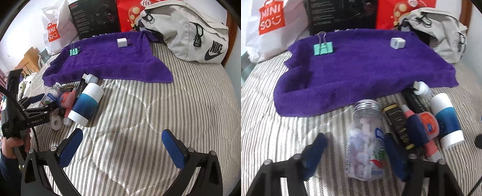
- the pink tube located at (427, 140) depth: 9.2 cm.
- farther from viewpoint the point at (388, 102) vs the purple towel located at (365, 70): The purple towel located at (365, 70).
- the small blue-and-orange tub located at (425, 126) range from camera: 9.9 cm.
